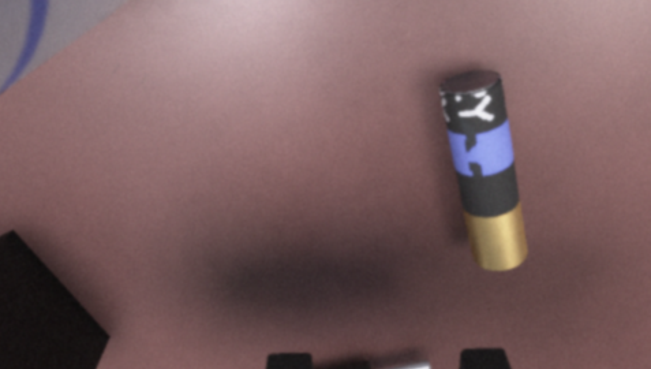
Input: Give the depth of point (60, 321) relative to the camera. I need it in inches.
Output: 6.3 in
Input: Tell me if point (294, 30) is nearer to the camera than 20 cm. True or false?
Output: True
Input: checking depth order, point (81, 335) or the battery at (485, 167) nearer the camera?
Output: The battery at (485, 167)
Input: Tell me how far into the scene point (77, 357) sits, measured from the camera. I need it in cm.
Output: 16.1 cm
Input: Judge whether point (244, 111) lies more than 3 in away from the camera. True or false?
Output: True
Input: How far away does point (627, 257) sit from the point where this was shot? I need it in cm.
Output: 16.7 cm
